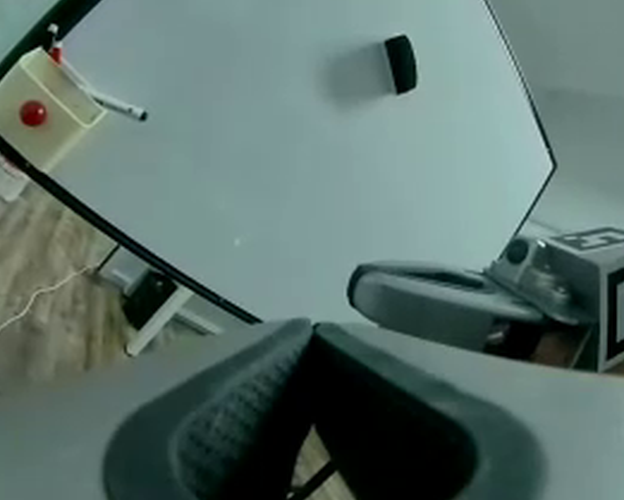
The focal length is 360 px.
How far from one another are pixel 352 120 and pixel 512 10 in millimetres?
3027

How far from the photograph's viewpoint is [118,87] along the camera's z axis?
1.440 ft

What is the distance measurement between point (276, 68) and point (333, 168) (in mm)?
216

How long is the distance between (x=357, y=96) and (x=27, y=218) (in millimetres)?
1937

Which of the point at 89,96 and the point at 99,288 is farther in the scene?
the point at 99,288

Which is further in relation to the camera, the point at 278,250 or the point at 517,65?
the point at 517,65

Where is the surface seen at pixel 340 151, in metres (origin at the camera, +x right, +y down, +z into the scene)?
(0.054, -0.179, 0.647)

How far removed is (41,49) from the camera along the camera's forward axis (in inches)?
13.12

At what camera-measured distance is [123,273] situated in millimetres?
2002

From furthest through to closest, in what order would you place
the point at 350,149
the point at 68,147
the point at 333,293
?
1. the point at 333,293
2. the point at 350,149
3. the point at 68,147

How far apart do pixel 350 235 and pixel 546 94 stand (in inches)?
143.59

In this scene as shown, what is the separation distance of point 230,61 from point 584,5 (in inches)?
121.16

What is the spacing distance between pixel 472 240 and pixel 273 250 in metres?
0.576

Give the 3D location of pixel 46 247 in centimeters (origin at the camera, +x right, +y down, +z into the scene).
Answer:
(-138.1, 6.1, 167.7)

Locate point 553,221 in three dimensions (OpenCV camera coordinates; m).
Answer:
(2.128, -0.150, 2.890)

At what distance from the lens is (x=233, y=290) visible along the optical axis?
677 millimetres

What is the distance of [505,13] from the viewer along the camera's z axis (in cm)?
247.7

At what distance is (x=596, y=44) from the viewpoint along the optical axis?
2190 millimetres

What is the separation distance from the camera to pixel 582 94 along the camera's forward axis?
110.58 inches

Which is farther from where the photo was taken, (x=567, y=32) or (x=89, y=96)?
(x=567, y=32)

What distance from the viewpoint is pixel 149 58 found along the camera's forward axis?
0.438m

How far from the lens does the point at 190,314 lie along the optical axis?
1849 mm

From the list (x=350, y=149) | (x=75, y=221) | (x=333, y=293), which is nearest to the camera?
(x=350, y=149)
